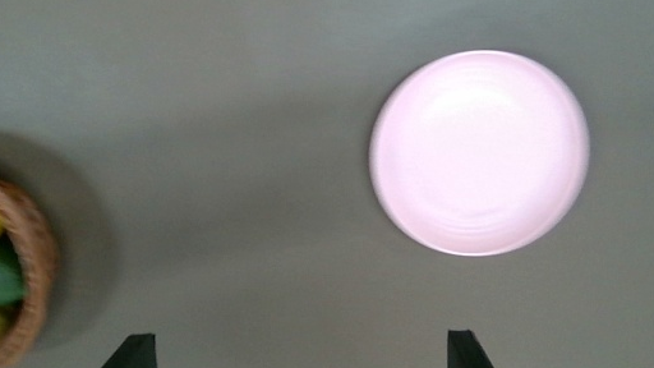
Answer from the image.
[INFO] breadth of the pink plate (centimeters): 20.5
[INFO] the pink plate depth (from camera) (centimeters): 47.9
